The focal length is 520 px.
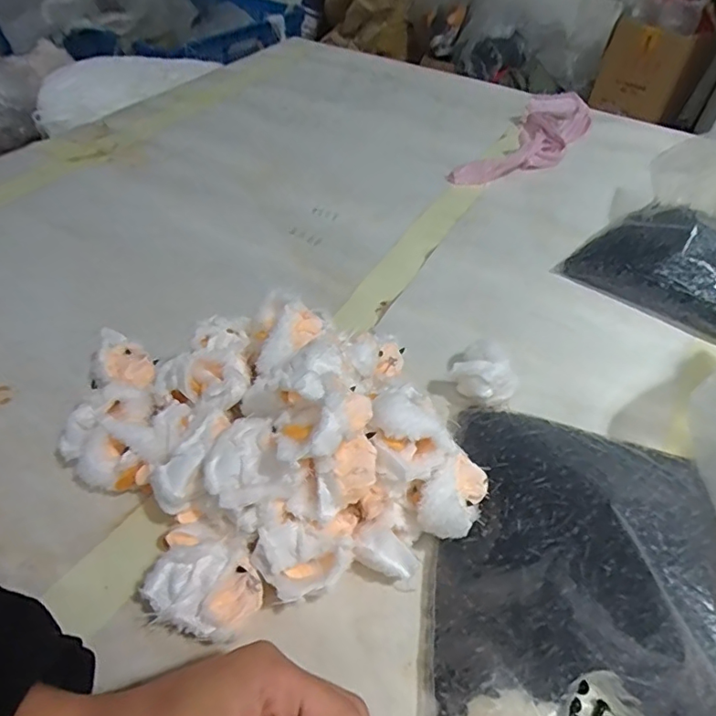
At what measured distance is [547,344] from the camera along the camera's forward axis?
0.522 meters

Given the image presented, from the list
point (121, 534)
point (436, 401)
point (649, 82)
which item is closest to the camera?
point (121, 534)

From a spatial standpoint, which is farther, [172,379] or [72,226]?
[72,226]

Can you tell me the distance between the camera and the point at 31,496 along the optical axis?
0.362m

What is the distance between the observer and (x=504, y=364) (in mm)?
435

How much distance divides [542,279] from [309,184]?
312mm

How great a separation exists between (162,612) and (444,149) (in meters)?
0.691

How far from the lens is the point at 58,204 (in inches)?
23.27

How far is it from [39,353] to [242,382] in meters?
0.202

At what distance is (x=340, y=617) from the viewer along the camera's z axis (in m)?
0.323

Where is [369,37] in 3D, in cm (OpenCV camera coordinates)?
(4.7, -131.4, 214.3)

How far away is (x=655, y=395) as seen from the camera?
47.0cm

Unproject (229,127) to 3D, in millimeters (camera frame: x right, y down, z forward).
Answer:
(-169, -304, 688)

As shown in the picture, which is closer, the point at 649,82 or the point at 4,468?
the point at 4,468

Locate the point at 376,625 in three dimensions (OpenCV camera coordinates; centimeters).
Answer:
(1.2, 16.5, 32.2)

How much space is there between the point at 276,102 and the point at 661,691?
842mm

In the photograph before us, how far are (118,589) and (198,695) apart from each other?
0.129 m

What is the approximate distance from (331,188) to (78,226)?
299mm

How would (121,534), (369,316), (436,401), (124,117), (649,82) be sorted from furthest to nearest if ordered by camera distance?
(649,82) → (124,117) → (369,316) → (436,401) → (121,534)

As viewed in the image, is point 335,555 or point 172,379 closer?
point 335,555

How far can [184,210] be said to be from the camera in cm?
59.2

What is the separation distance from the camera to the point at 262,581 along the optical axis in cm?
31.0

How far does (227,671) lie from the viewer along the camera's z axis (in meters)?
0.228
